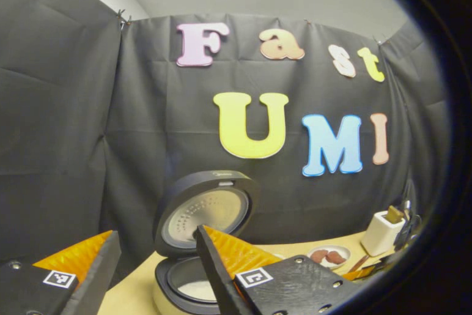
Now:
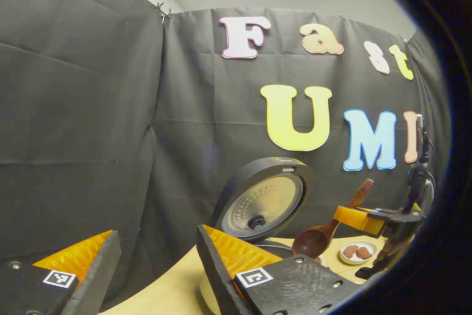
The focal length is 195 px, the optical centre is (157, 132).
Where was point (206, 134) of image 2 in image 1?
[157, 143]
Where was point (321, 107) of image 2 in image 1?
[276, 113]
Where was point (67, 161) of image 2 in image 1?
[18, 173]
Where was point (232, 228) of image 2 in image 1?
[176, 239]
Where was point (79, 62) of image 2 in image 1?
[30, 72]
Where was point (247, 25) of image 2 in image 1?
[205, 32]
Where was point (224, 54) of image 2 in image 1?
[179, 61]
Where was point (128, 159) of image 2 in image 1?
[79, 169]
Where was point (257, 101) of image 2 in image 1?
[209, 110]
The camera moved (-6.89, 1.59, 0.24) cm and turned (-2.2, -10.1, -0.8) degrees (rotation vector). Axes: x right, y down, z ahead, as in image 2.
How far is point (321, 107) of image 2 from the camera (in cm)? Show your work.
In image 1: (276, 113)
Lens distortion: too large to triangulate
Estimated depth ≈ 62.6 cm
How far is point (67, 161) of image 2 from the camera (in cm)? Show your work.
In image 1: (18, 173)
Lens distortion: too large to triangulate
Estimated depth ≈ 62.1 cm
